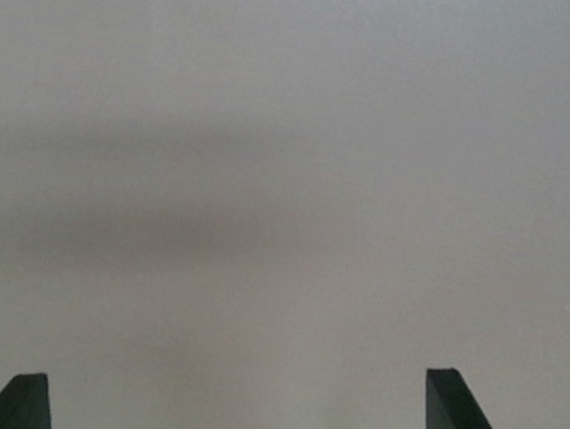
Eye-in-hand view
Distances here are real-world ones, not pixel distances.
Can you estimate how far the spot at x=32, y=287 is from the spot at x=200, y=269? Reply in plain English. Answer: 179mm or so.
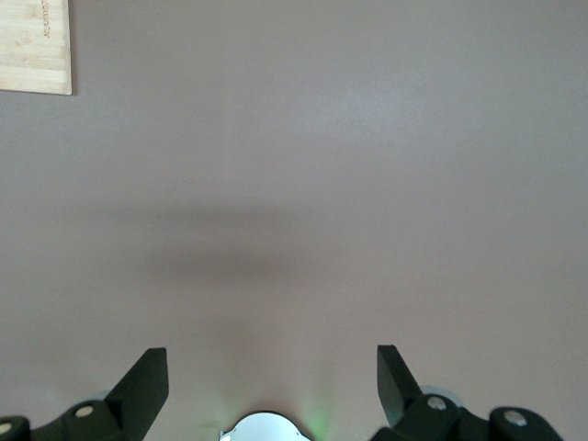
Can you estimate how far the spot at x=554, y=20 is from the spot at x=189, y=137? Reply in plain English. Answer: 611mm or so.
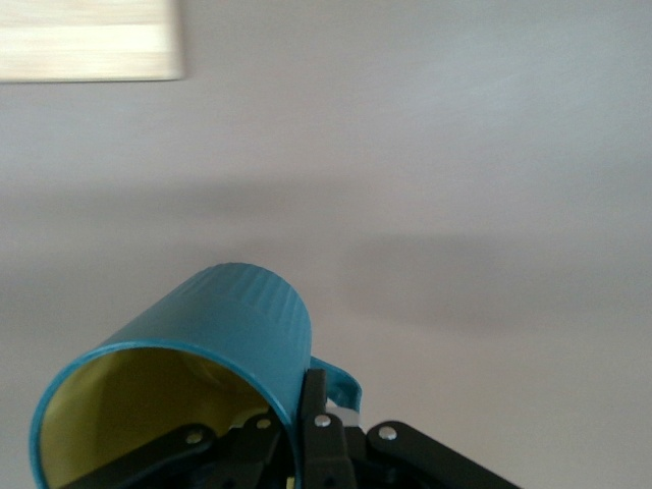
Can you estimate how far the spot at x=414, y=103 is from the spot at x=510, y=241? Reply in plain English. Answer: 135mm or so.
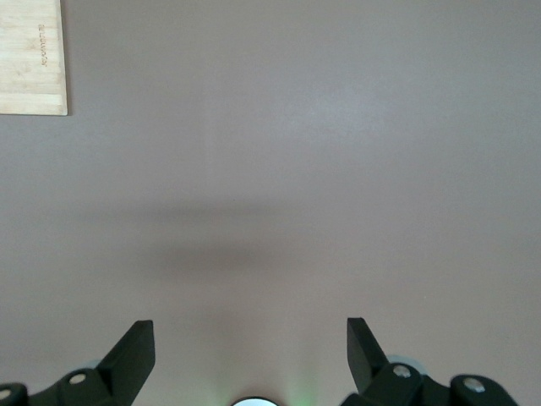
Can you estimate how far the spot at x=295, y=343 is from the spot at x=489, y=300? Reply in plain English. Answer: 396mm or so.
